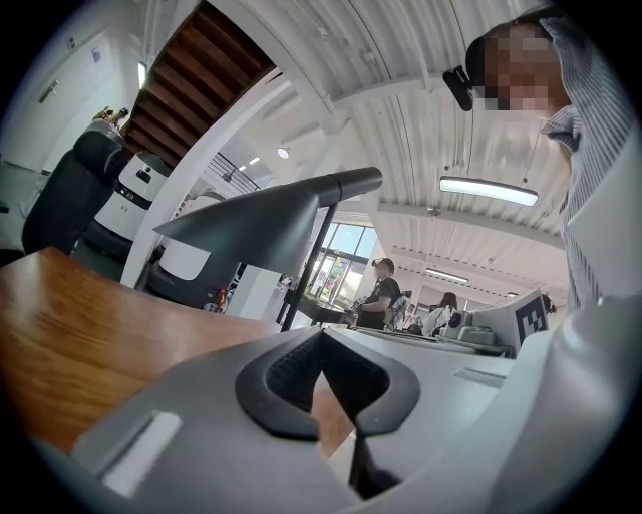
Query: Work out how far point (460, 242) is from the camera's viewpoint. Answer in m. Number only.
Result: 2.48
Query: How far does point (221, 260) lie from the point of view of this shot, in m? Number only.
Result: 1.25
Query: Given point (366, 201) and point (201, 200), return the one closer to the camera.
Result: point (201, 200)
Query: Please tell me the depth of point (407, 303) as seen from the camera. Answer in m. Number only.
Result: 1.38
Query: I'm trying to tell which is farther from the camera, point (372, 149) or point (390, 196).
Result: point (390, 196)
